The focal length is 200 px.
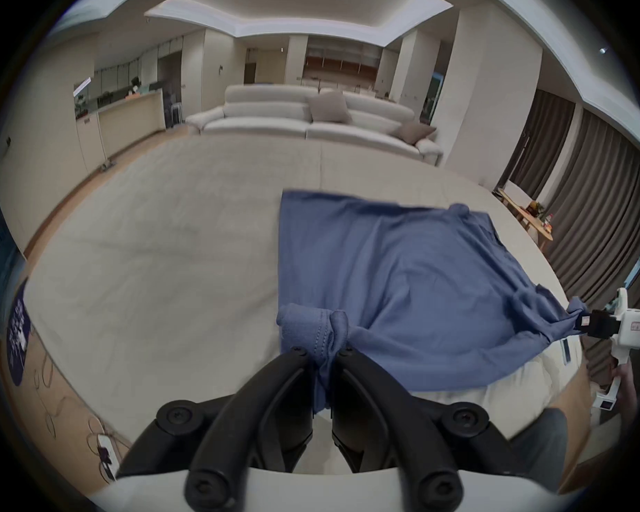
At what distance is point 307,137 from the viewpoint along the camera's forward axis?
162.4cm

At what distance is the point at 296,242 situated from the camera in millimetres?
336

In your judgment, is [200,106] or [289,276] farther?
[200,106]

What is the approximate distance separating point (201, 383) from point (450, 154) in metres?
2.17

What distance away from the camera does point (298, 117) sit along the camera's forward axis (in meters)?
1.87

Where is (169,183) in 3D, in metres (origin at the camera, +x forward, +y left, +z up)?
(0.444, 0.446, 0.213)

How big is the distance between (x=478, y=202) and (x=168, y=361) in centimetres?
109.3

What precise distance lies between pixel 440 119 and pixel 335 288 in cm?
228.2

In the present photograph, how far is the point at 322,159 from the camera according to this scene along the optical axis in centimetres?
64.7

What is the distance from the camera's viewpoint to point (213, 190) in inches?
16.82

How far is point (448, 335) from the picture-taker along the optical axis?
0.24 meters

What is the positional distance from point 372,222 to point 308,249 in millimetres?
162

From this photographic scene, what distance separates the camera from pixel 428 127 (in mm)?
1575

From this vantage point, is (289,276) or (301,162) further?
(301,162)

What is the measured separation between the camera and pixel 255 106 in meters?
1.80

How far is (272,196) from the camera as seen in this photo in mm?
431

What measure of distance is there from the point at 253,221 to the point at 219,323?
20.9 cm

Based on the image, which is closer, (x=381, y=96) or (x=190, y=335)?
(x=190, y=335)

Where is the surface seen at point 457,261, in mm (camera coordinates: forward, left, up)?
(360, -299, -12)

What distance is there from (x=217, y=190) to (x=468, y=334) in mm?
602

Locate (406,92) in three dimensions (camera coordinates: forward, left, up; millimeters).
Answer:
(2415, -1490, 2851)

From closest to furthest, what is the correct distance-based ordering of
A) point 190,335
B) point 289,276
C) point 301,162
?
point 190,335 → point 289,276 → point 301,162

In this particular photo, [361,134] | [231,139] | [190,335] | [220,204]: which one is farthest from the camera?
[361,134]
